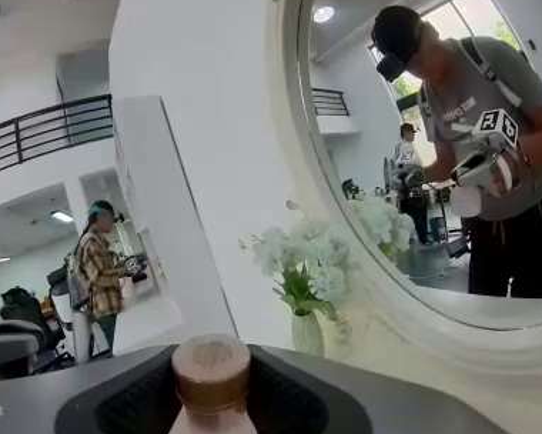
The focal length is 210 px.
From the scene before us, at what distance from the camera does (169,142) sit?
40.86 inches

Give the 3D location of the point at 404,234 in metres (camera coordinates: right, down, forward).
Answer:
(0.212, 0.025, 0.332)

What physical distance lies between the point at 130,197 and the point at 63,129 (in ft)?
9.095

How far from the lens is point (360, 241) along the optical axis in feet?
1.198

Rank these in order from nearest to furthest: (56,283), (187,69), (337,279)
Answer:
(337,279), (187,69), (56,283)

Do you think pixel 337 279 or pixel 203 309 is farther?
pixel 203 309

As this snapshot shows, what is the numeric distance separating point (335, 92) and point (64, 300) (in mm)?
2718

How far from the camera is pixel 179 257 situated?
3.317 ft

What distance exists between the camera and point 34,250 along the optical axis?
9.355ft

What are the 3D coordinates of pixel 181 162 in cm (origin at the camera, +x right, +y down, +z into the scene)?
(-45.5, -29.7, 105.2)

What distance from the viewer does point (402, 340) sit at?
0.327 meters

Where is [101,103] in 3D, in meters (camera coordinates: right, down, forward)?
(-2.806, -2.092, 2.820)

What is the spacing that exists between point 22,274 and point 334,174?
230.01 inches

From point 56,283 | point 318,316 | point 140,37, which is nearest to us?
point 318,316

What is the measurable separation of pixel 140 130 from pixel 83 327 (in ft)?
6.080

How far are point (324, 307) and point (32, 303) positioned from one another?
318.0 cm

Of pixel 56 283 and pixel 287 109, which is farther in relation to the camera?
pixel 56 283

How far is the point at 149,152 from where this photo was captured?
98.1 cm

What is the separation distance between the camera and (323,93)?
1.185ft

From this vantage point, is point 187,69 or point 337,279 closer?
point 337,279

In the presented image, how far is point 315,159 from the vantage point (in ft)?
1.284

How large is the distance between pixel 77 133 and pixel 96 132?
0.320m

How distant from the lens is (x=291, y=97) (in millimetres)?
374
